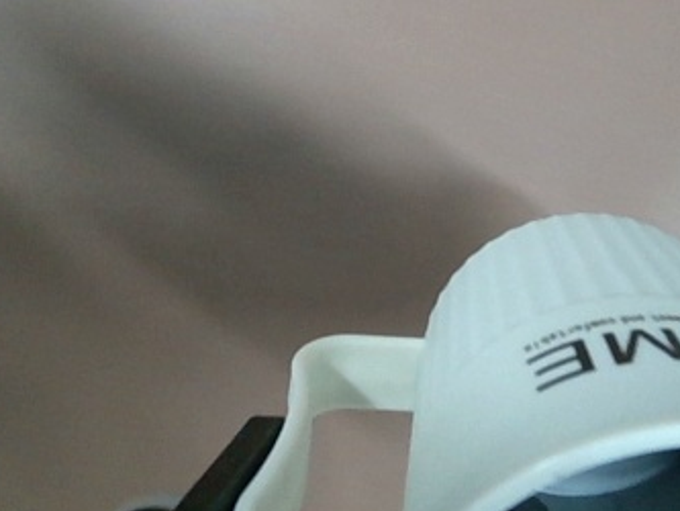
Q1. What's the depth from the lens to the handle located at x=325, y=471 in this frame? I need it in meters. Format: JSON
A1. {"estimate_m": 0.306}

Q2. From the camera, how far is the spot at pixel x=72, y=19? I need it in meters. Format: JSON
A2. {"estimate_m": 0.305}

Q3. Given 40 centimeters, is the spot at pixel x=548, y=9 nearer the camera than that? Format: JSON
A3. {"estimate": true}

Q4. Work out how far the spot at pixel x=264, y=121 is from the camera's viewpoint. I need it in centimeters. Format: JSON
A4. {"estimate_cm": 29.7}

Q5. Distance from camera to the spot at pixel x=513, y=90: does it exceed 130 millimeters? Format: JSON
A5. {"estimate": true}

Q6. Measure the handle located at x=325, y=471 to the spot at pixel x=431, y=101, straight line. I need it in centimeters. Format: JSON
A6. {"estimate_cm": 14.3}

